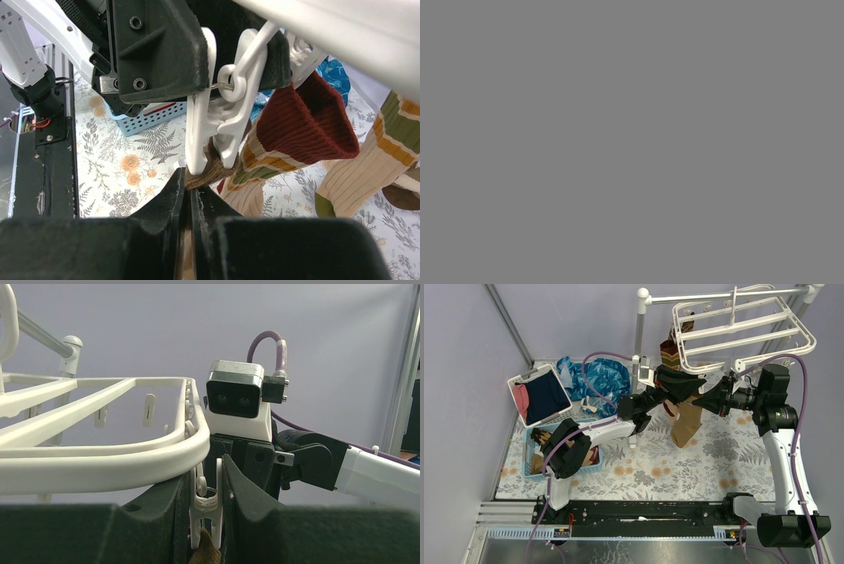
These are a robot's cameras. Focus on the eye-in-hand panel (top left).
Identify whether the green-banded sock @ (368, 167) is left or right of the gripper in the image.
Answer: right
How far is the clip @ (215, 123) laterally from where the fingertips are in cm?
Answer: 0.9 cm right
from the fingertips, is the red-cuffed banded sock @ (303, 123) under 20 cm away
Answer: yes
How far apart are the fingertips and the brown sock @ (210, 167) in cm?
Answer: 4.9 cm
how much further forward from the gripper tips to the green-banded sock @ (368, 167)
Answer in cm.
Answer: 8.7 cm
